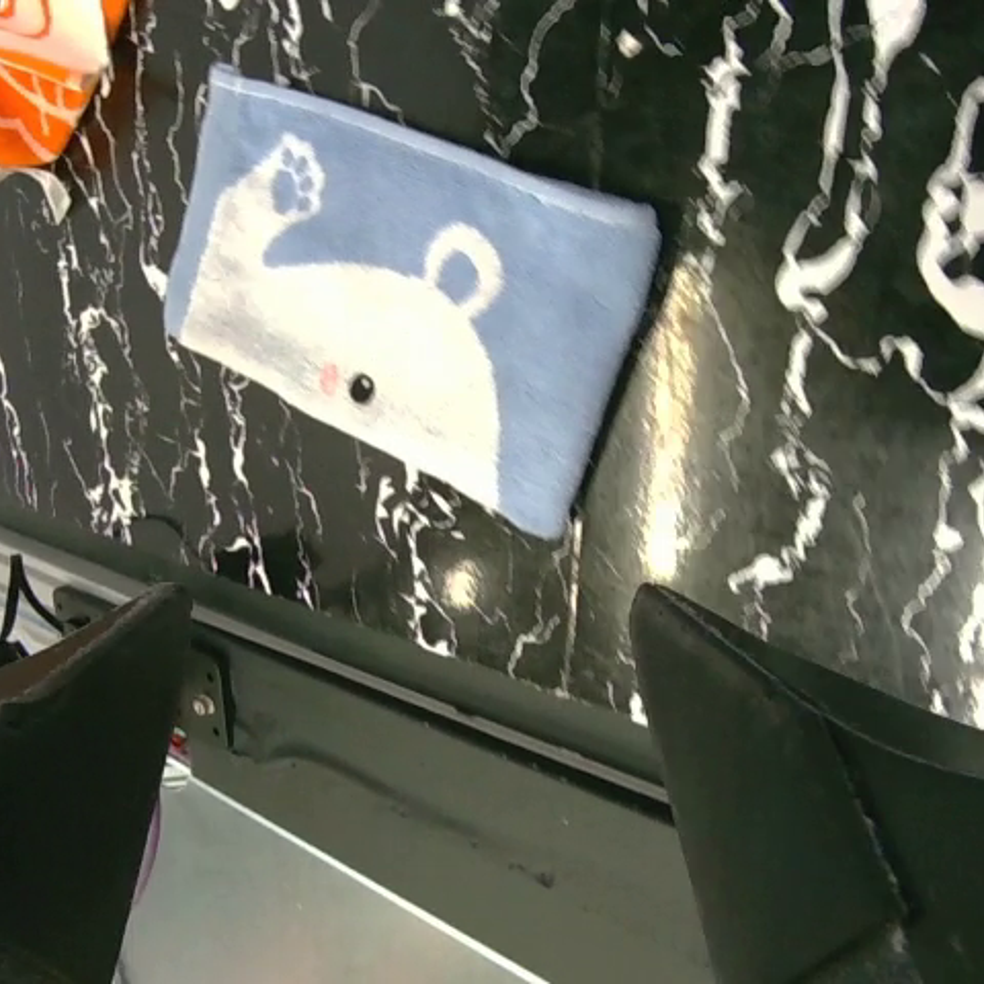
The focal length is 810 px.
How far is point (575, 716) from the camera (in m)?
0.357
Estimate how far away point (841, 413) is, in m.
0.259
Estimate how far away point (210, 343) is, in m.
0.400
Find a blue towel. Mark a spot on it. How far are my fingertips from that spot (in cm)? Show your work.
Where the fingertips would meet: pixel (408, 605), depth ≈ 14.9 cm
Blue towel: pixel (435, 298), depth ≈ 32.4 cm
Forward = object depth - fingertip depth = 32.4 - 14.9 = 17.5 cm
Right of the fingertips ≈ 0.9 cm
Down from the fingertips ≈ -10.1 cm
Straight-line distance = √(forward² + right² + down²) = √(17.5² + 0.9² + (-10.1)²) = 20.2 cm
